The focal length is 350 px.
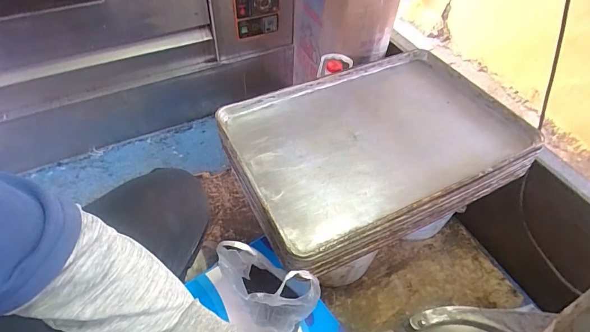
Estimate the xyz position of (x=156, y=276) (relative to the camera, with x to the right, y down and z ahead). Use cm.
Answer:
(-14.4, 11.5, 36.6)

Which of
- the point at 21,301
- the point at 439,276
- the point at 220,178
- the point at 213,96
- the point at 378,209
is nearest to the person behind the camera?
the point at 21,301

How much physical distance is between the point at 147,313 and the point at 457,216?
86.1 cm

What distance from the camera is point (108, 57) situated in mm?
1008

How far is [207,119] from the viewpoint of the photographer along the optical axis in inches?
46.39

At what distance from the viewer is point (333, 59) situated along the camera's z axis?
0.998 meters

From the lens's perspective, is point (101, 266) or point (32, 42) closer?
point (101, 266)

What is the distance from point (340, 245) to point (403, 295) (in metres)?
0.420

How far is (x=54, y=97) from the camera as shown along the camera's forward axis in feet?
3.129

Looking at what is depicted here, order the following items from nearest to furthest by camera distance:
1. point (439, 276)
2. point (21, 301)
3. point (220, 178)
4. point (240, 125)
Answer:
point (21, 301)
point (240, 125)
point (439, 276)
point (220, 178)

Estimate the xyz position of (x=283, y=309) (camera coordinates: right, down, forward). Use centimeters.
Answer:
(-2.0, 25.5, 62.1)

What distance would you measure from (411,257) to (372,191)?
0.374 meters

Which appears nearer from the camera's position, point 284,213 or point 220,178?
point 284,213

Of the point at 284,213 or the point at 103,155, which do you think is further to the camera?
the point at 103,155

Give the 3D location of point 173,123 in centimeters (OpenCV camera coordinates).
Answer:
(-40.1, -13.9, 115.4)

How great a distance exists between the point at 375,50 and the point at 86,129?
2.981 ft

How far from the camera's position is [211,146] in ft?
3.788

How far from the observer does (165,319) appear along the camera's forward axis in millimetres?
351

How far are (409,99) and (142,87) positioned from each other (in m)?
0.776

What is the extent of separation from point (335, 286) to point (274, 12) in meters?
0.923

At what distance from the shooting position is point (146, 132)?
112.5 cm

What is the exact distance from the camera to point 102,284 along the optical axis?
0.332 m

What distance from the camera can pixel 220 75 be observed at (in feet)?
3.720
